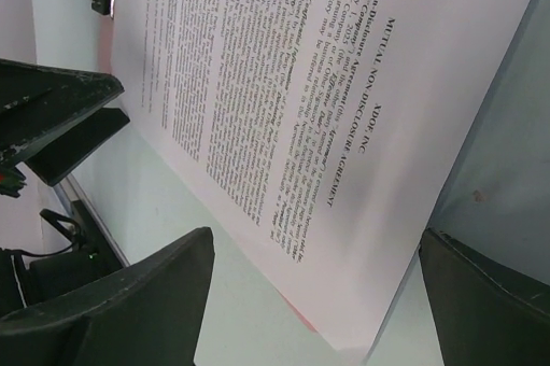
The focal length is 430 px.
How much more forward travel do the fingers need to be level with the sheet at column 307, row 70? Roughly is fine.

about 3 inches

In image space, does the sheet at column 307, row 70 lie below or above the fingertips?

above

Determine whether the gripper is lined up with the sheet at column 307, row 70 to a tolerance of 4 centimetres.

yes

